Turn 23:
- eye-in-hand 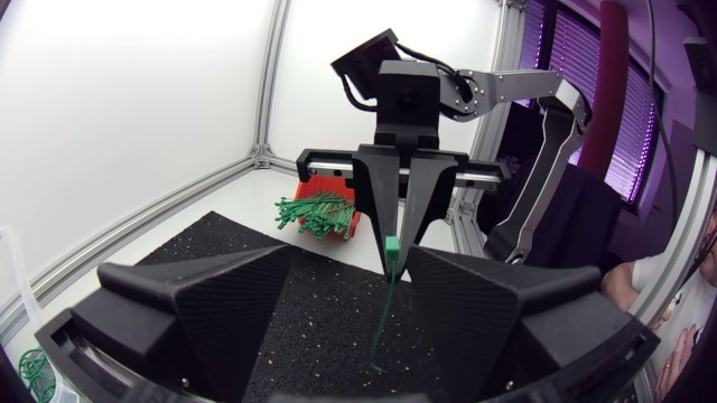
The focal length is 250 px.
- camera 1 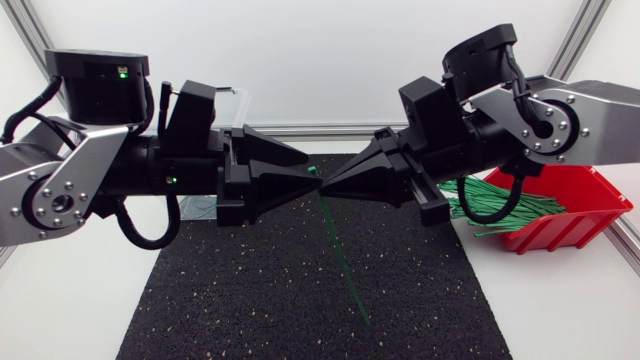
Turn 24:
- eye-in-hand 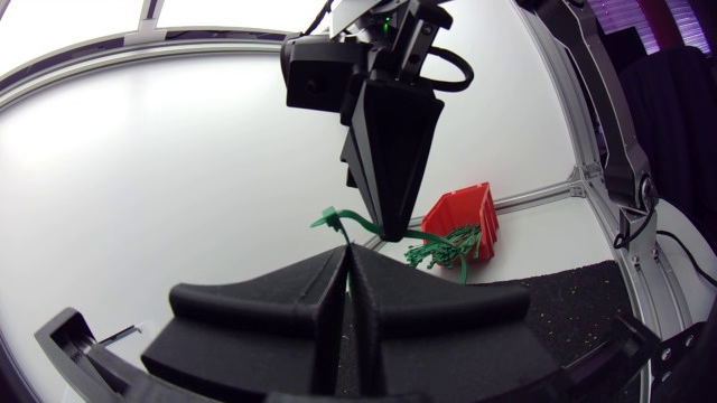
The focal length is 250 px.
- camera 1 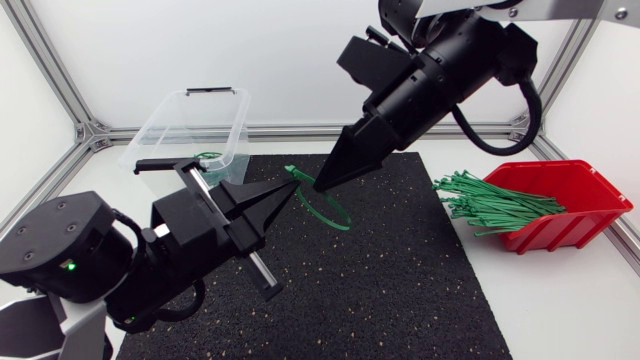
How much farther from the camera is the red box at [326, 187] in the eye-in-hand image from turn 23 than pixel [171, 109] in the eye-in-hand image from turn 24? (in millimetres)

230

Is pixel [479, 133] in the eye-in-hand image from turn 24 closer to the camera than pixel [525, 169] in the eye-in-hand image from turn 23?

yes

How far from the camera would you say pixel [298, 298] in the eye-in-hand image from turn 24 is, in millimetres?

44

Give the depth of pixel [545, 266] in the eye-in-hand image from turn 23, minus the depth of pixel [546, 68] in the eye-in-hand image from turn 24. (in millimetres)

238

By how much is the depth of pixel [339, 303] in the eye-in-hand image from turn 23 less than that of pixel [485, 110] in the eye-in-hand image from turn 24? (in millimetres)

257

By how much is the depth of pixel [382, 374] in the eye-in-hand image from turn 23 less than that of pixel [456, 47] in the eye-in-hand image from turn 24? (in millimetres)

363

